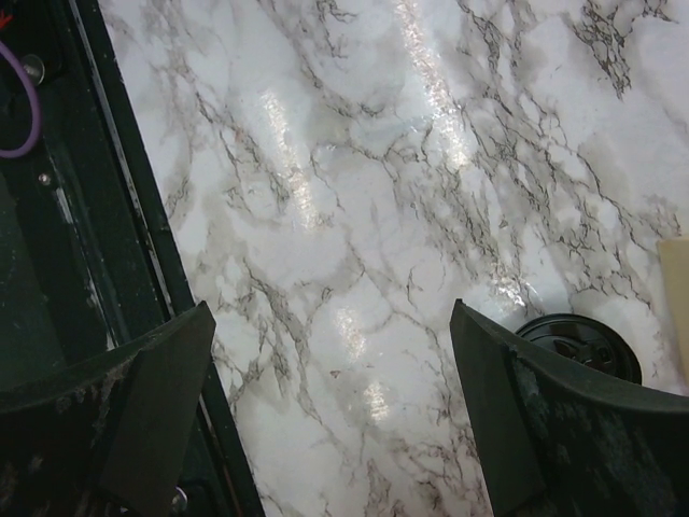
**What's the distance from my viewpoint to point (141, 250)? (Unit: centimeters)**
39.8

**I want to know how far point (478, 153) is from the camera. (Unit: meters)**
0.322

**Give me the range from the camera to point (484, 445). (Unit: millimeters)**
114

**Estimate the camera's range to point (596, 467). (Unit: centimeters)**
6.3

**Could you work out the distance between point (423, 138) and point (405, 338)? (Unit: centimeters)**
16.1

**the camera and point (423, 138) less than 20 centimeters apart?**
no

